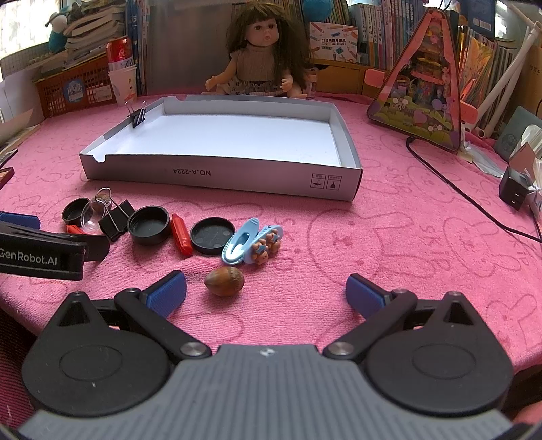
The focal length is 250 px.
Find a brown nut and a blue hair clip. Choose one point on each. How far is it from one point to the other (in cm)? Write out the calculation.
Brown nut: pixel (224, 281), depth ≈ 14.3 cm
Blue hair clip: pixel (251, 245), depth ≈ 16.3 cm
Gap across the image ≈ 2.4 cm
Depth gap = 16.3 - 14.3 = 2.0 cm
Total distance = √(gap across the image² + depth gap²) = √(2.4² + 2.0²) = 3.1 cm
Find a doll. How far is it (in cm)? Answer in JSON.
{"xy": [261, 61], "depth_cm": 45.7}
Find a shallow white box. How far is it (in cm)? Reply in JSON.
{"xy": [217, 176], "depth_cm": 22.5}
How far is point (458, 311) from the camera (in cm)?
6.7
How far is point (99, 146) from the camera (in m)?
0.26
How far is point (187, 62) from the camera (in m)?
0.53
